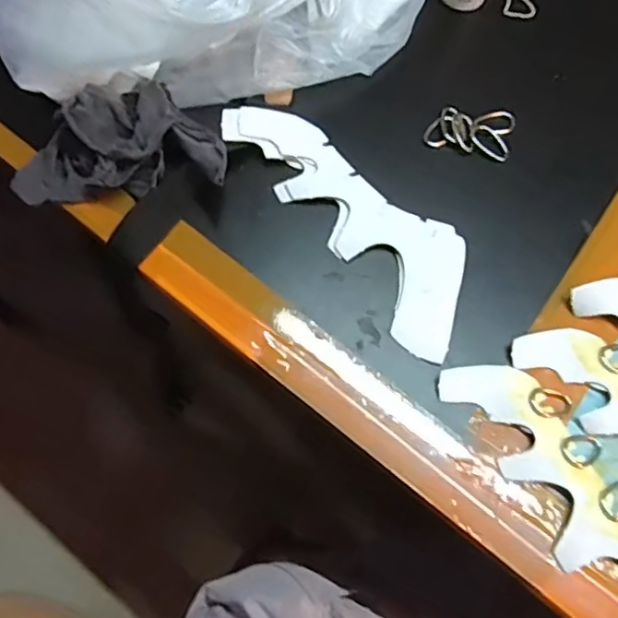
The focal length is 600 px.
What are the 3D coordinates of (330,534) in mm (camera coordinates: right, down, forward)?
(33, 342, 910)

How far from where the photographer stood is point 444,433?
375 mm

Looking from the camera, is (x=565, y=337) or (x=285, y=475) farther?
(x=285, y=475)

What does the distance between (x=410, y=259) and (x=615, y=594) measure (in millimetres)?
235

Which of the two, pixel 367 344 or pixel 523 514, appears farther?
pixel 367 344

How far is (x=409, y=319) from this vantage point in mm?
401

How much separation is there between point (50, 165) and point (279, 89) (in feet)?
0.579

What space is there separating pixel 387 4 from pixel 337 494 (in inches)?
26.87

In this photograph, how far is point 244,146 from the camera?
17.27 inches

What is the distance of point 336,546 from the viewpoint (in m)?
0.903

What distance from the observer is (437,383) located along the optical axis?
15.14 inches

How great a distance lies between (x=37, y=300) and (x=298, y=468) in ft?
1.906

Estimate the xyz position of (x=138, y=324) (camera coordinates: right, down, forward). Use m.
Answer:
(-0.305, 0.027, 1.082)

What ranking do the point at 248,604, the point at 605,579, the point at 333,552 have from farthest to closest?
1. the point at 333,552
2. the point at 248,604
3. the point at 605,579

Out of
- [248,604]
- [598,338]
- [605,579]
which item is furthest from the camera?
[248,604]

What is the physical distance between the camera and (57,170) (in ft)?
1.400

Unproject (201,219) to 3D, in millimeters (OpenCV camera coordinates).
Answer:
(-75, -62, 424)

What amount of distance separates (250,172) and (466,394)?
0.216 metres

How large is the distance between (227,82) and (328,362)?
23.1 cm

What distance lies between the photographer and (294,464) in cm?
96.1

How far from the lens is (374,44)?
49.6 cm

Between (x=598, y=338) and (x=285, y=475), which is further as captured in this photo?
(x=285, y=475)

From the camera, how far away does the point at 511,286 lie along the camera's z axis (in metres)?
0.417
